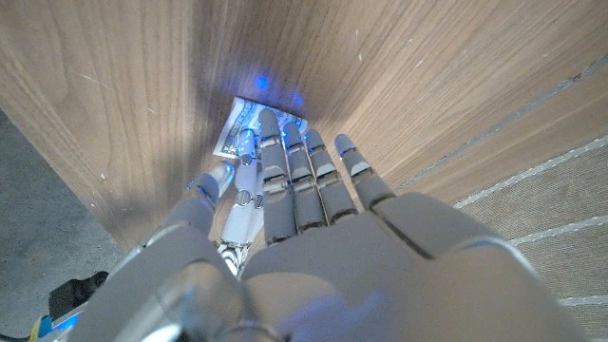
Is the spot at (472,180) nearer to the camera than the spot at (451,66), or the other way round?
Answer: That would be the spot at (451,66).
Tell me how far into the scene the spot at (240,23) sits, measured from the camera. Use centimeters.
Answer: The camera is 13.9 cm from the spot at (240,23).
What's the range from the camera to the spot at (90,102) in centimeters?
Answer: That's 16.9 cm.
